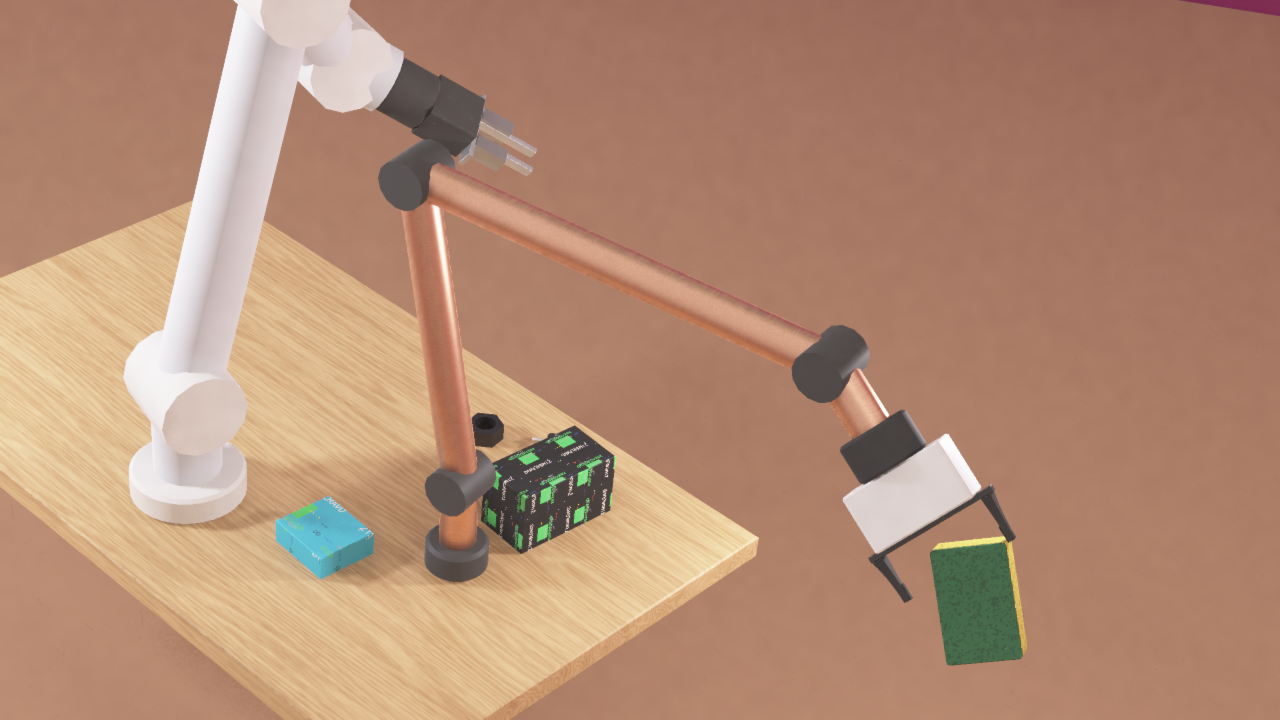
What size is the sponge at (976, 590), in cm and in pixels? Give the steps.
Physical size ≈ 11.3 cm
Endpoints: (969, 540), (987, 661)
Size in pixels = √((987 - 969)² + (661 - 540)²) = 122 px
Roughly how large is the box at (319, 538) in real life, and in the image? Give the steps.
Physical size ≈ 7.8 cm
Endpoints: (291, 553), (357, 520)
Size in pixels = √((357 - 291)² + (553 - 520)²) = 74 px
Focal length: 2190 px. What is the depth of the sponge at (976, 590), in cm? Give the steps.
Depth = focal length × physical size / size in pixels = 2190 × 11.3 / 122 = 202.8 cm
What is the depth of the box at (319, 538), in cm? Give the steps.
Depth = focal length × physical size / size in pixels = 2190 × 7.8 / 74 = 230.8 cm
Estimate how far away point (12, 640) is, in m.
3.125
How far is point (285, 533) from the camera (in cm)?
236.2
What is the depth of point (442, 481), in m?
2.288
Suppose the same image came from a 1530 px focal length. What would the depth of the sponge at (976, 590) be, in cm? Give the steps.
Depth = focal length × physical size / size in pixels = 1530 × 11.3 / 122 = 141.7 cm
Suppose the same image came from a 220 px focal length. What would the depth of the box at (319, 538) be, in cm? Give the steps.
Depth = focal length × physical size / size in pixels = 220 × 7.8 / 74 = 23.2 cm
